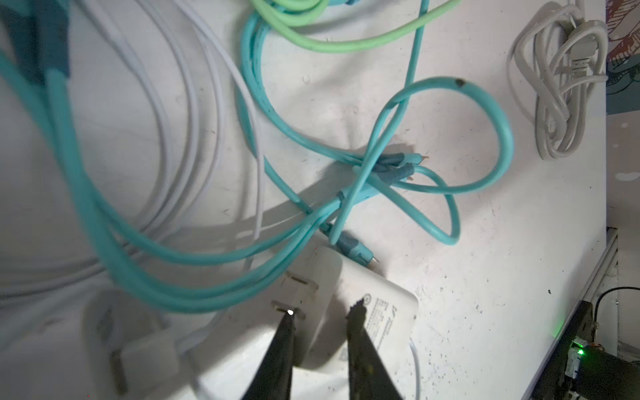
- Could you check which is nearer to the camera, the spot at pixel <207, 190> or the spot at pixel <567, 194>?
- Going with the spot at pixel <207, 190>.
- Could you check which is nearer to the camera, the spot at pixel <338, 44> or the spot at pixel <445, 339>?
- Going with the spot at pixel <338, 44>.
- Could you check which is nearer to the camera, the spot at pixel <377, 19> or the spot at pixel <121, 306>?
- Going with the spot at pixel <121, 306>.
